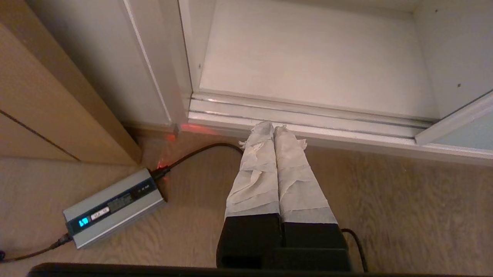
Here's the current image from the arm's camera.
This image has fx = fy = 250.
### Please work out how wide the silver power brick seen at (111, 206) is.
10.0 cm

### Pick the farther one: the silver power brick seen at (111, 206) or the silver rails seen at (307, 119).
the silver rails

